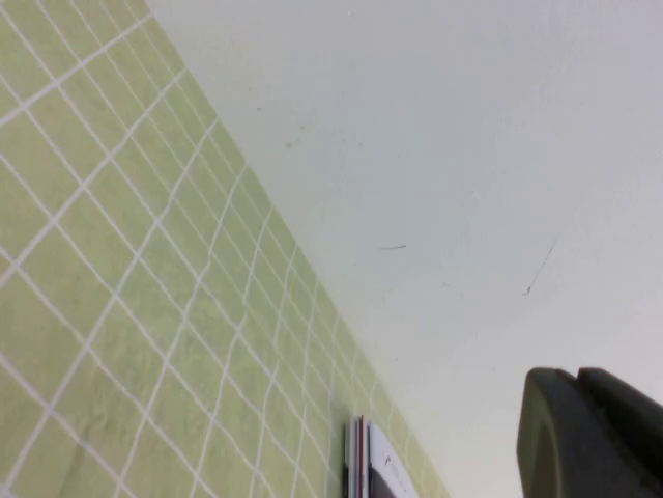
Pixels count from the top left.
Which is closer: the book @ <365, 467>, the spot at <348, 308>?
=> the book @ <365, 467>
Let me check the distance from the spot at <278, 72> to the book @ <365, 467>. Write numbers in words.
=> thirty-six centimetres
Depth comparison between the spot at <410, 374> and the spot at <512, 101>: which is farther?
=> the spot at <410, 374>
Between the spot at <512, 101> and the spot at <529, 434>, what's the distance? Write numbers in words.
=> fifty centimetres
distance from camera to the spot at <575, 470>? Write numbers in words.
=> eight centimetres
